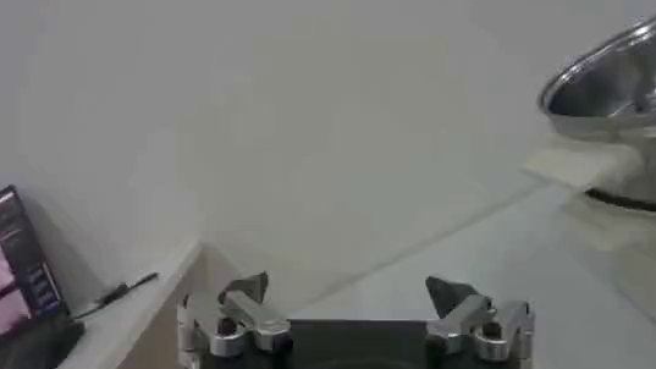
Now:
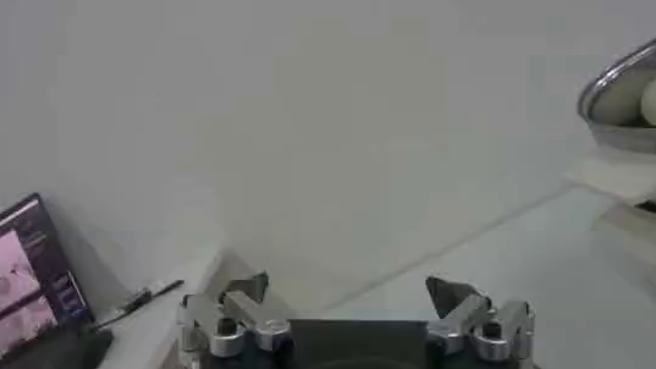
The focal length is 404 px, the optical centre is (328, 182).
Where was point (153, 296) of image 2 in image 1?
[128, 289]
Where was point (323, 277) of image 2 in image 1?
[300, 273]
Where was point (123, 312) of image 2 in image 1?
[98, 304]
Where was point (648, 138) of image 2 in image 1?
[600, 128]
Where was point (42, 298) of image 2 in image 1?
[16, 292]
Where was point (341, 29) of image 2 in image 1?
[318, 25]
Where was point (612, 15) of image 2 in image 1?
[584, 15]
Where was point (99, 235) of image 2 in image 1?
[76, 228]
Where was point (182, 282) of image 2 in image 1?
[157, 275]
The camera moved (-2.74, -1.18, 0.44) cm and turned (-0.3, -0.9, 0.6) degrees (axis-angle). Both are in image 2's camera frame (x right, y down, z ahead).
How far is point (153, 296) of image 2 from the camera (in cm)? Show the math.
Match in image 1: (128, 289)
Lens distortion: small
With the camera's turn undone = (128, 289) rotated by (0.3, 0.9, -0.6) degrees = (137, 288)
Shift in x = 137 - 153 = -16 px
Pixels from centre = 137 - 328 = -191 px
Depth = (focal length * move right - pixels from centre * move ahead) / shift = (404 * (-2.74) - (-191) * 0.44) / (-16) = (-1106.96 - (-84.04)) / (-16) = -1022.92 / (-16) = 63.9 cm
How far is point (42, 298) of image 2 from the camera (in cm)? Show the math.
Match in image 1: (16, 292)
Lens distortion: small
With the camera's turn undone = (16, 292) rotated by (0.3, 0.9, -0.6) degrees = (28, 292)
Shift in x = 28 - 42 = -14 px
Pixels from centre = 28 - 328 = -300 px
Depth = (focal length * move right - pixels from centre * move ahead) / shift = (404 * (-2.74) - (-300) * 0.44) / (-14) = (-1106.96 - (-132)) / (-14) = -974.96 / (-14) = 69.6 cm
